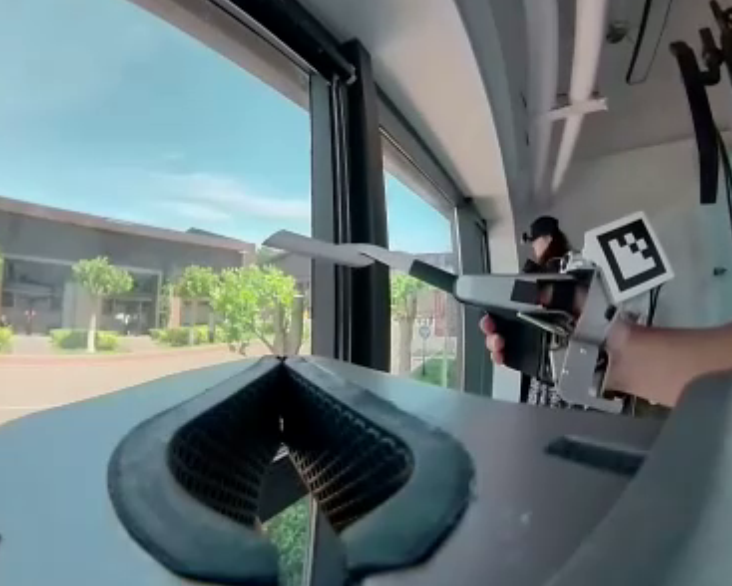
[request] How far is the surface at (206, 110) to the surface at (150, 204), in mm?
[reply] Roughly 189mm in a straight line.
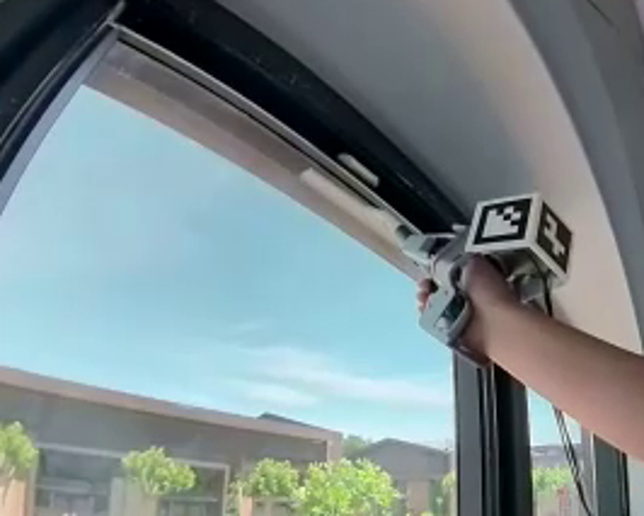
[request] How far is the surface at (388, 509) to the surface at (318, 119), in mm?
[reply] Roughly 594mm in a straight line.
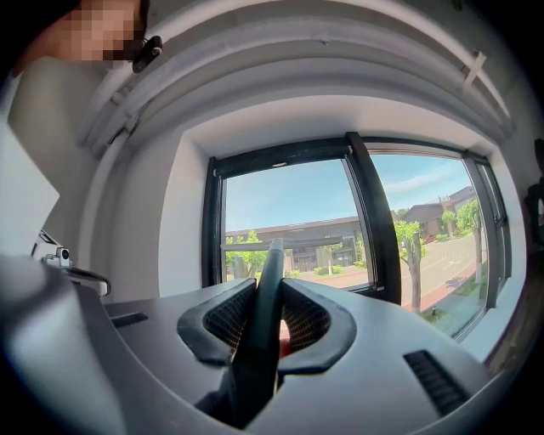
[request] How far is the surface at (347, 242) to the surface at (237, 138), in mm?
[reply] Roughly 842mm in a straight line.
